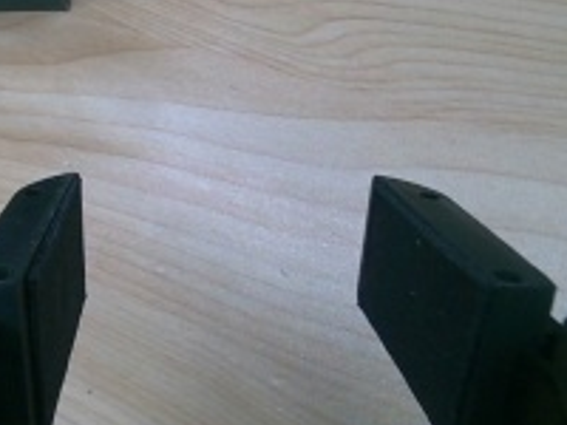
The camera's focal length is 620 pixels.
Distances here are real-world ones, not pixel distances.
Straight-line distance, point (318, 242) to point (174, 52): 82 mm.
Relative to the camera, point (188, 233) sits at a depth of 172 mm.
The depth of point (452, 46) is 195 mm.
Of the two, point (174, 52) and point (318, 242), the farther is point (174, 52).
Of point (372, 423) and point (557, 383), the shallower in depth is point (557, 383).
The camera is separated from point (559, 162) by 177 mm.
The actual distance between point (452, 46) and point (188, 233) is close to 97 mm.
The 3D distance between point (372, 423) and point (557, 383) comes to 81 mm.
